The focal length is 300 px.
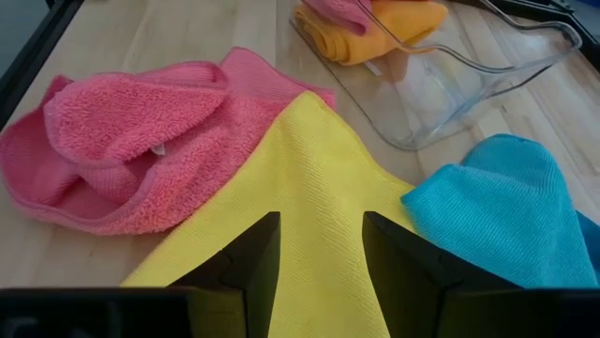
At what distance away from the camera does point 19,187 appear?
17.2 centimetres

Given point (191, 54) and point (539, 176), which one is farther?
point (191, 54)

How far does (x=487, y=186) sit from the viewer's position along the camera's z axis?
0.758 ft

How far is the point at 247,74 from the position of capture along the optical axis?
0.941ft

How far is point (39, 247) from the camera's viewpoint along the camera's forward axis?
0.18 meters

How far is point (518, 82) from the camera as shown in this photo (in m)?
0.41

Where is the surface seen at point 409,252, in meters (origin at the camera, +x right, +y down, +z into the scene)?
(0.027, 0.020, 0.074)

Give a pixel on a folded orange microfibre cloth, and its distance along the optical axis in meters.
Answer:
(381, 27), 0.321 meters

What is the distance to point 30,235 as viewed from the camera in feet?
0.60

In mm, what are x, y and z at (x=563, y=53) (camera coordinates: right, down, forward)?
(436, -192, 494)

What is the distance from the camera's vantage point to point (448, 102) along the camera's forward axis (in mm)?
350

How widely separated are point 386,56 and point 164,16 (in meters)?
0.26

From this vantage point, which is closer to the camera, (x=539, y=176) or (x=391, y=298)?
(x=391, y=298)

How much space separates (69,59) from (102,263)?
0.623ft

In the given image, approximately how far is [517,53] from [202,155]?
0.50 m

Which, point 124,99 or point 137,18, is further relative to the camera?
point 137,18

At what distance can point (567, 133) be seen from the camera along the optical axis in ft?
1.22

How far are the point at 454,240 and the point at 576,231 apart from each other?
11.1cm
